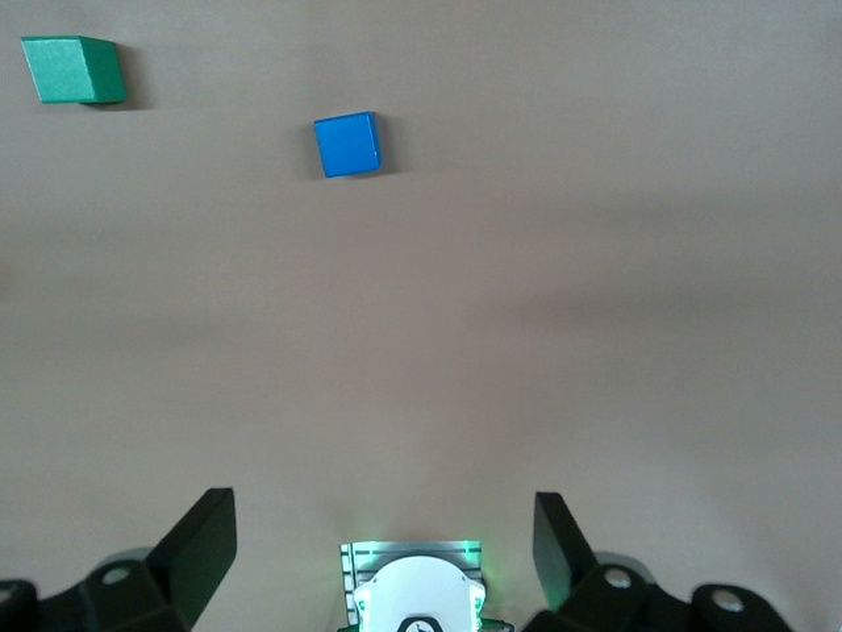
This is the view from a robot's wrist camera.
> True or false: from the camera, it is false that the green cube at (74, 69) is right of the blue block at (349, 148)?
true
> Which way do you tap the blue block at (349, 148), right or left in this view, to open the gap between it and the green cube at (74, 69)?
right
